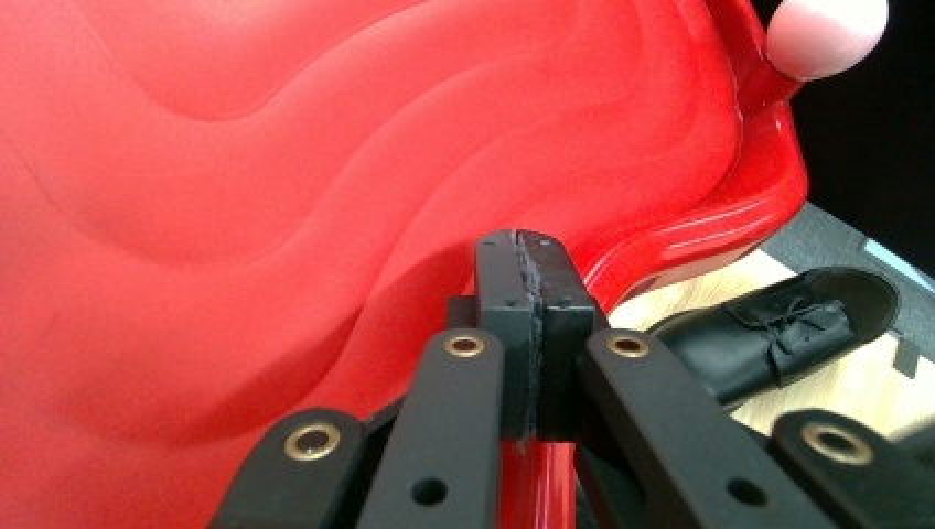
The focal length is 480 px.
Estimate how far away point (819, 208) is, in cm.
148.1
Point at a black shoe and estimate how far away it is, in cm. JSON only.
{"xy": [755, 342], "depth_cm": 41.4}
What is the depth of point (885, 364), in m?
0.510
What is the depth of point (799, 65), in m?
0.151
